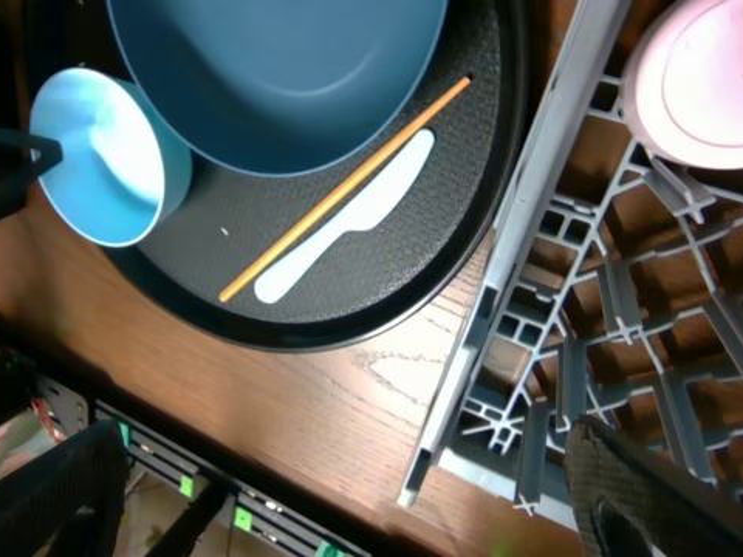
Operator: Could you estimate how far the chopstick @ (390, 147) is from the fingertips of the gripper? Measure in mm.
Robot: 234
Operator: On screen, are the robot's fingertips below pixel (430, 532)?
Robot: no
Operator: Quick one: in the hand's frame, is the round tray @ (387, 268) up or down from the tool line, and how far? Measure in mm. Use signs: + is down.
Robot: 62
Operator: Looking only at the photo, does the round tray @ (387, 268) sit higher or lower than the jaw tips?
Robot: higher
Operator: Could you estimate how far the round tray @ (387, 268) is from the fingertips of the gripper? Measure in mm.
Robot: 242
